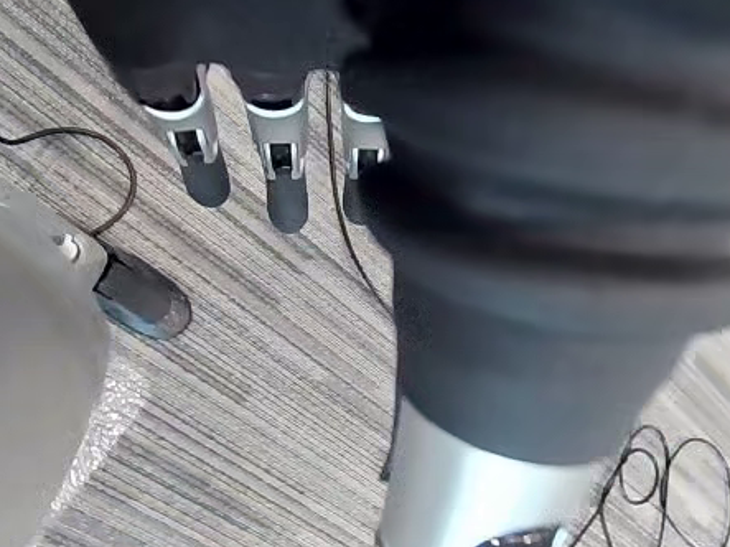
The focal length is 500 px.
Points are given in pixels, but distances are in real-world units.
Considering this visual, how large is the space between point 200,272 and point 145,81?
19.04 inches

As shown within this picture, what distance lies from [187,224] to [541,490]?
1.759ft

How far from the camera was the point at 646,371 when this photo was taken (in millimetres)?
72

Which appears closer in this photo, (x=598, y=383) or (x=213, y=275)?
(x=598, y=383)

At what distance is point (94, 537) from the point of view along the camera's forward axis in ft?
1.690

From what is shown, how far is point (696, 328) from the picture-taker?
2.79 inches

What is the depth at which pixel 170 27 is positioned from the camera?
0.080 metres

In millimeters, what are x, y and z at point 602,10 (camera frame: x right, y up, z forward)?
(23, 25, 50)

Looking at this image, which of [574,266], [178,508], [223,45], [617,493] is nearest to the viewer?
[574,266]

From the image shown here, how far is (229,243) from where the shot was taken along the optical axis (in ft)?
1.875

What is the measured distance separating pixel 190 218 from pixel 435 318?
533 mm

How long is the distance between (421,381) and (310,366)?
556 millimetres

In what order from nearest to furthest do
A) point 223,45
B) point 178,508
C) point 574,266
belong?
point 574,266
point 223,45
point 178,508

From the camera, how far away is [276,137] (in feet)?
0.508

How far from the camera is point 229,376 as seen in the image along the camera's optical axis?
1.876 ft

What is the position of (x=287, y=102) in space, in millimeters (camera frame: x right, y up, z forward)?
(-21, 46, 137)

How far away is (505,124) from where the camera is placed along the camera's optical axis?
5.4cm

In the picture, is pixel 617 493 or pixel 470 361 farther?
pixel 617 493

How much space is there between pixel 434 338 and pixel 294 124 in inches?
4.00

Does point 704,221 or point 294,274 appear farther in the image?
point 294,274

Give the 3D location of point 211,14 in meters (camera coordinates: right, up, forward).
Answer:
(-0.024, 0.040, 0.077)

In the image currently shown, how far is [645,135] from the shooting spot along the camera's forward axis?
0.053 m
